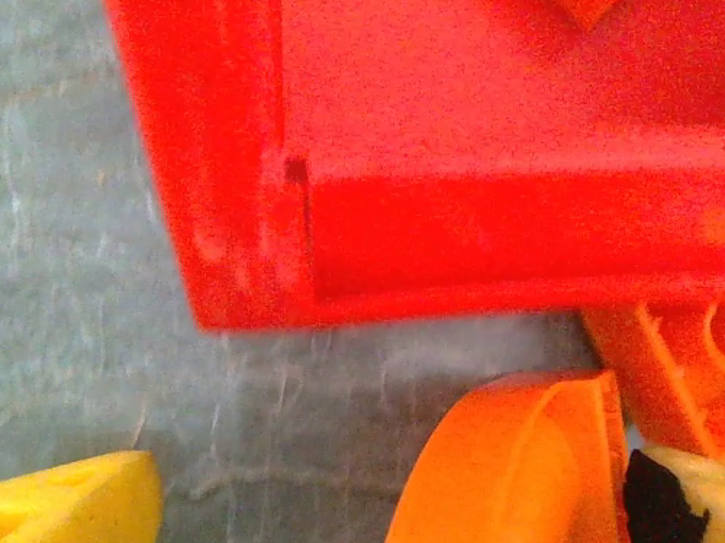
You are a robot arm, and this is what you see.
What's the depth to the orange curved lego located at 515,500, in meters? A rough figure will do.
I'd say 0.07 meters.
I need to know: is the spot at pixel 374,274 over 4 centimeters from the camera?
yep
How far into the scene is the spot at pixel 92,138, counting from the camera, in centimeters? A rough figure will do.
It's roughly 10 centimeters from the lens.
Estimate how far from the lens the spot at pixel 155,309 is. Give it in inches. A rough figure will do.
Maybe 4 inches.
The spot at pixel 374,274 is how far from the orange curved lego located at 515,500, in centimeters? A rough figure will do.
Roughly 3 centimeters.
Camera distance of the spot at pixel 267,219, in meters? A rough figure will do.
It's about 0.06 meters away.
